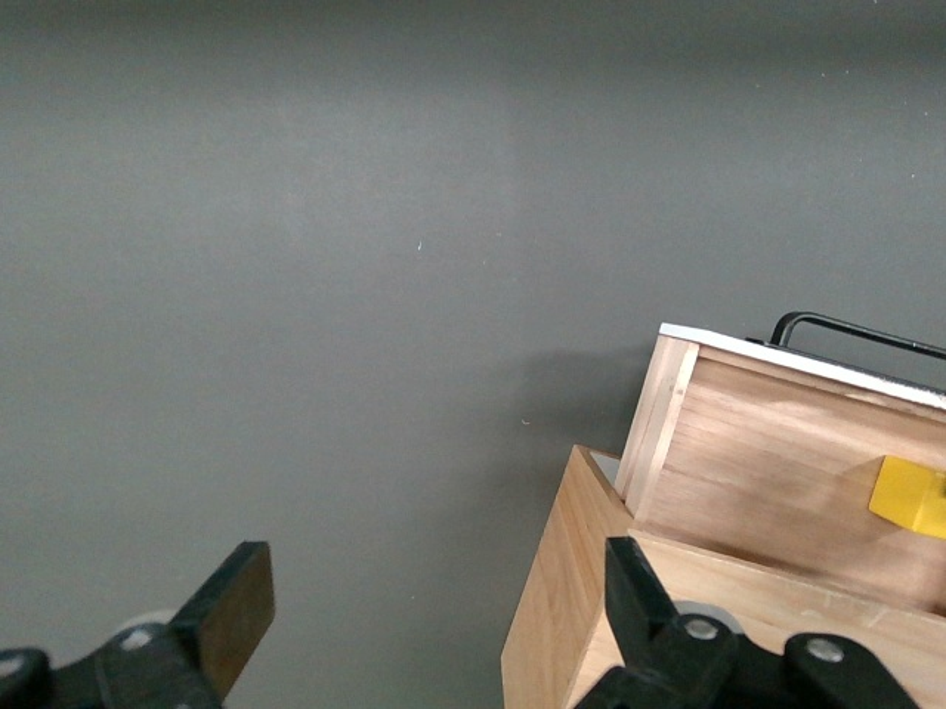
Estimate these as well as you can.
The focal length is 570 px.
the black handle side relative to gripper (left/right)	right
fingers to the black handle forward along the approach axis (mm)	258
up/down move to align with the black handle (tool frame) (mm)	67 up
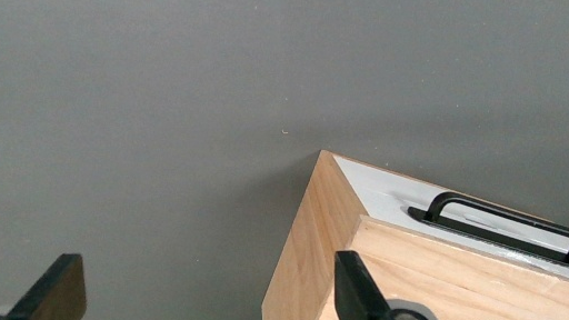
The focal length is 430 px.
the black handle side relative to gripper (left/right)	right
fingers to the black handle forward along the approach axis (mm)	256
